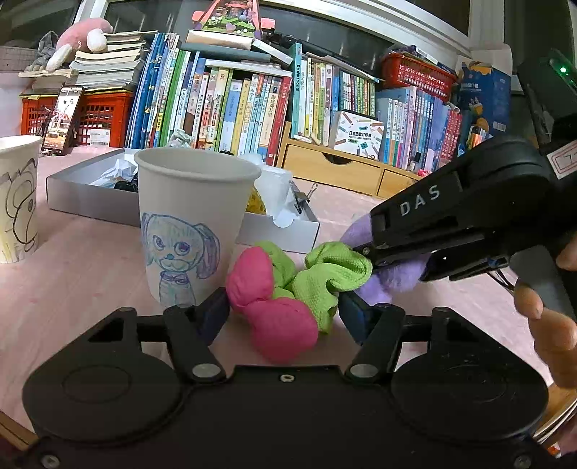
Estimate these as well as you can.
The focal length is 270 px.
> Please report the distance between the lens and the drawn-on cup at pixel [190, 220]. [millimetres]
Approximately 129 millimetres.
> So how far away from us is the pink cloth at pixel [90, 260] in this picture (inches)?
It's 6.6 inches away.
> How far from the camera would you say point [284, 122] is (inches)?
Looks like 23.0 inches.
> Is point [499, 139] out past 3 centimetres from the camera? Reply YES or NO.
YES
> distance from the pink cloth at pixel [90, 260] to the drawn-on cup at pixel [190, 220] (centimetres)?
Close to 11.5 centimetres.
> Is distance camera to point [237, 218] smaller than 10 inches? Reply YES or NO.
YES
